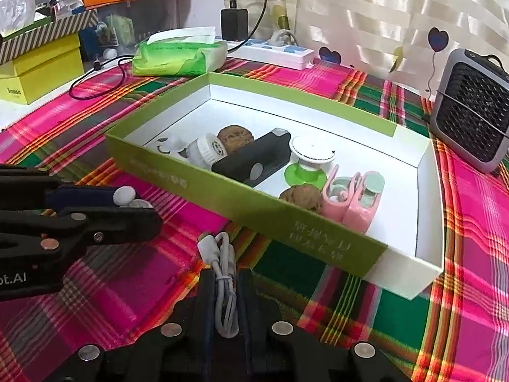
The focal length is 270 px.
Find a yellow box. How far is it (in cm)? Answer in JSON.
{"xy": [25, 78], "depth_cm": 33.4}
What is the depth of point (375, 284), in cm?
13.4
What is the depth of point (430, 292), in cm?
12.6
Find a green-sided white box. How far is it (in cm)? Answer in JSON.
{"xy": [400, 254], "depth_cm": 11.0}
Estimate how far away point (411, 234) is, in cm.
15.6
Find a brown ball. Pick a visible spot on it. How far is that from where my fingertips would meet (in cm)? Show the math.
Where the fingertips would meet: at (224, 283), depth ~ 12.9 cm
Brown ball: at (304, 195), depth ~ 14.8 cm
Ahead = object depth - fingertip depth = 14.8 - 12.9 = 1.9 cm
Right of the fingertips ~ 4.6 cm
Down from the fingertips ~ -4.5 cm
Distance = sqrt(ahead**2 + right**2 + down**2) = sqrt(1.9**2 + 4.6**2 + (-4.5)**2) = 6.7 cm
